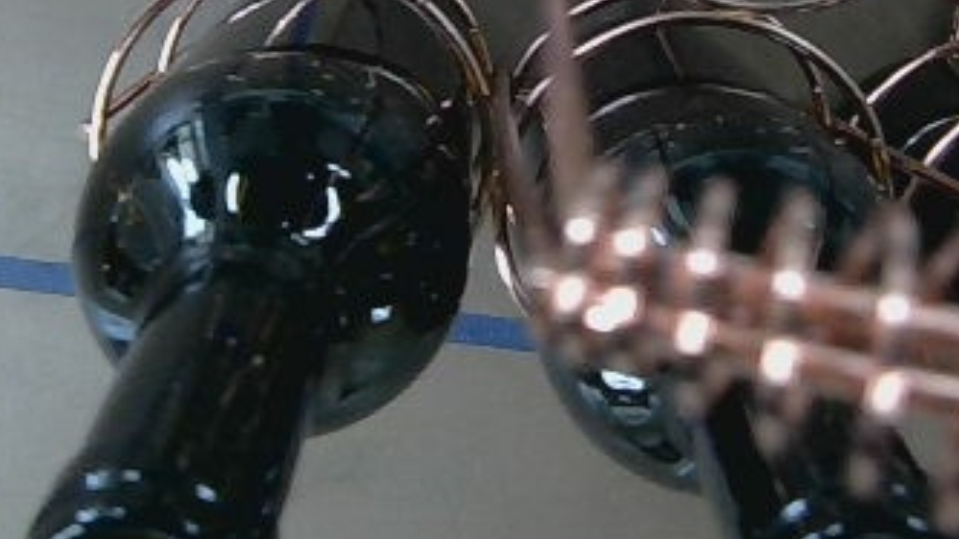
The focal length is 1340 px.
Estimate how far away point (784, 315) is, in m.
0.141
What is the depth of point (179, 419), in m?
0.159
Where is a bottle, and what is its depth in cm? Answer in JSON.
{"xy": [277, 197], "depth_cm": 21.9}
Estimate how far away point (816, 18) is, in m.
0.393
